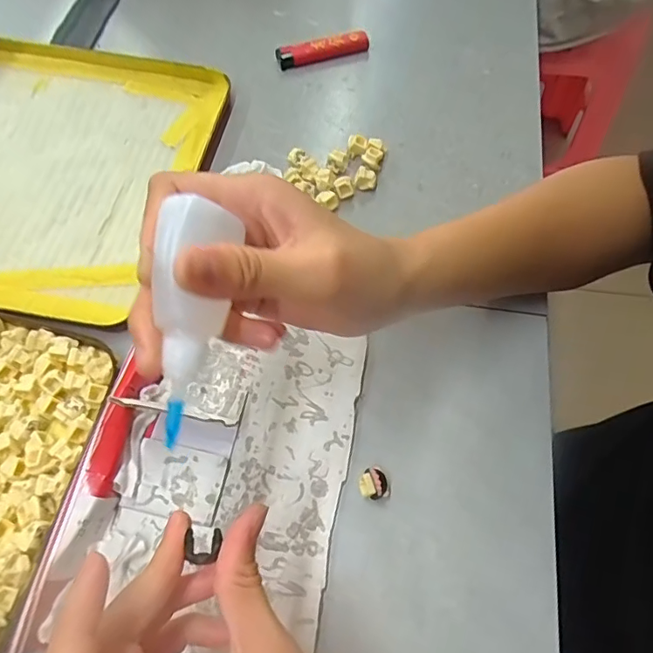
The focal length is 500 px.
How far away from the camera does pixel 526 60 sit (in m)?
0.433

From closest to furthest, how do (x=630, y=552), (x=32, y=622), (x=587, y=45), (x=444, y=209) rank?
(x=32, y=622) → (x=444, y=209) → (x=630, y=552) → (x=587, y=45)

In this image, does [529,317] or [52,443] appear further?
[529,317]

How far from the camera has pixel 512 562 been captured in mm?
262

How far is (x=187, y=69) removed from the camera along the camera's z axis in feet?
1.342

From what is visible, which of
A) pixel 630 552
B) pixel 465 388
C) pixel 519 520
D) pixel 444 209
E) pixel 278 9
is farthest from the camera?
pixel 278 9

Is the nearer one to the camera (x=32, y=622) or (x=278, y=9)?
(x=32, y=622)

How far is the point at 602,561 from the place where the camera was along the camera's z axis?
41.2cm

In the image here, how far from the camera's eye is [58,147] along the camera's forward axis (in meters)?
0.385

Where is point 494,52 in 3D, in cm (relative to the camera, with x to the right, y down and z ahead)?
(14.2, -23.2, 42.7)

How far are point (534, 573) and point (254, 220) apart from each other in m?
0.225

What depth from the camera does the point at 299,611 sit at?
0.816ft

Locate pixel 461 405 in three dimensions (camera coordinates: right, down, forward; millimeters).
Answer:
(80, 47, 298)

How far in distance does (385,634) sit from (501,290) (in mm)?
192

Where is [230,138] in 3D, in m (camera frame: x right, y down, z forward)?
(-0.074, -0.146, 0.392)

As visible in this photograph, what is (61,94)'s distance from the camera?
0.410m

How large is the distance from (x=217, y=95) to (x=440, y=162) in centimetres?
18.9

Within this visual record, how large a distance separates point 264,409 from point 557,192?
20.5cm

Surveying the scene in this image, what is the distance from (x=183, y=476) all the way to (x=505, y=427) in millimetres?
183

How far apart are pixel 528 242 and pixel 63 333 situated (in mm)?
280

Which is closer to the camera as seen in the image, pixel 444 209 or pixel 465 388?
pixel 465 388

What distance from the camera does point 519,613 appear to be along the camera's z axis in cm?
25.3

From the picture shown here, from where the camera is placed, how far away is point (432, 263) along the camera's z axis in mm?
236
